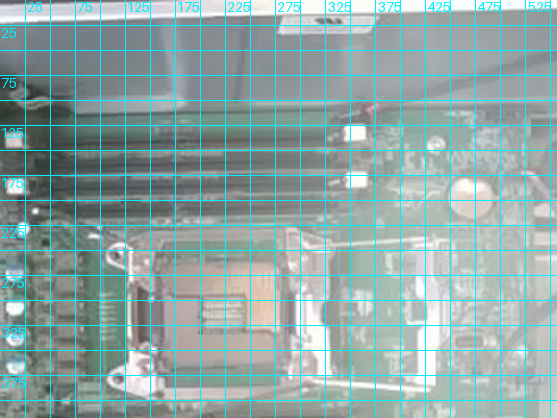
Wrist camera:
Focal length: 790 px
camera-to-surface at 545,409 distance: 37.1 cm
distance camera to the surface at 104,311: 34.8 cm
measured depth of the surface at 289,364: 34.9 cm
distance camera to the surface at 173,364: 34.6 cm
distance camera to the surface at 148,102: 34.9 cm
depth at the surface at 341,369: 35.4 cm
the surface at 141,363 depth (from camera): 34.2 cm
